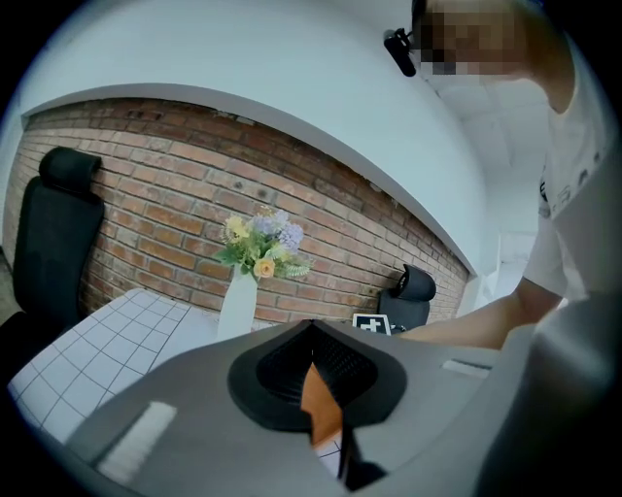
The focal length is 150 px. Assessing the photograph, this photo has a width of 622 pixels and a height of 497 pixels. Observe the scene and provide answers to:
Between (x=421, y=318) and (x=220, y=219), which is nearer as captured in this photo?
(x=220, y=219)

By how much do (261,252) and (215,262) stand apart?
239mm

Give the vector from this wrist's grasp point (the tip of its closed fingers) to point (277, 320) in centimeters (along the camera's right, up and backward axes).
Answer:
(-13.5, -22.8, -41.4)

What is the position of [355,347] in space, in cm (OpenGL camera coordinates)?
(2.3, -5.2, -6.6)

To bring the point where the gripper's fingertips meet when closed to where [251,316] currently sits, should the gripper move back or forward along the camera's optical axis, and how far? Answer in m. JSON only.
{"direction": "forward", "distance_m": 0.254}

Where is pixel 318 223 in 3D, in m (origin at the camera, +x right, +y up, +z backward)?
(0.029, 0.091, -0.543)

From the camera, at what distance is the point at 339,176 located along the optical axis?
555 mm

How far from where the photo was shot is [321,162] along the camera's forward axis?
52.0 centimetres

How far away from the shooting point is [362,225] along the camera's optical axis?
0.618 meters

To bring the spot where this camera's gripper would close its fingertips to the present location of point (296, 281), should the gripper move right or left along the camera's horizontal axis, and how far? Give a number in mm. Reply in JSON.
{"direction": "left", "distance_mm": 58}

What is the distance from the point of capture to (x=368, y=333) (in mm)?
83

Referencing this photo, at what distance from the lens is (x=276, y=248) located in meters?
0.290

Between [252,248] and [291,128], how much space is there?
15.79 inches

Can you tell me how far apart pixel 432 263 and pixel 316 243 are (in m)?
0.945

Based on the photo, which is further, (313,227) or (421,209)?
(421,209)

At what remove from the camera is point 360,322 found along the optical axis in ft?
0.831

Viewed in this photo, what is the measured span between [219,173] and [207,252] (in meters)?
0.263

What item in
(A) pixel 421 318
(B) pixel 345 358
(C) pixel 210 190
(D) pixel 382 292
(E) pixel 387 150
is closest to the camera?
(B) pixel 345 358

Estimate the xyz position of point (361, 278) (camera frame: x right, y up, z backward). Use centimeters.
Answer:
(23.1, -13.9, -64.3)

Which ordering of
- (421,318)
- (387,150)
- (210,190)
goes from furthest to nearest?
(421,318) > (387,150) > (210,190)

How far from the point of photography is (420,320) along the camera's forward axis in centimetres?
69.5

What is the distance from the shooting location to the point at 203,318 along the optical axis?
380 mm

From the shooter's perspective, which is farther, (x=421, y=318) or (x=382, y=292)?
(x=421, y=318)

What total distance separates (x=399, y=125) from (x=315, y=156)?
0.442 m

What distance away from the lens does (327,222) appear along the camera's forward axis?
0.556 m

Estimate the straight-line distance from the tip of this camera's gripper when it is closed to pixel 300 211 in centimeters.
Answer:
44.8

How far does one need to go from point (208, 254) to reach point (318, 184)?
1.500ft
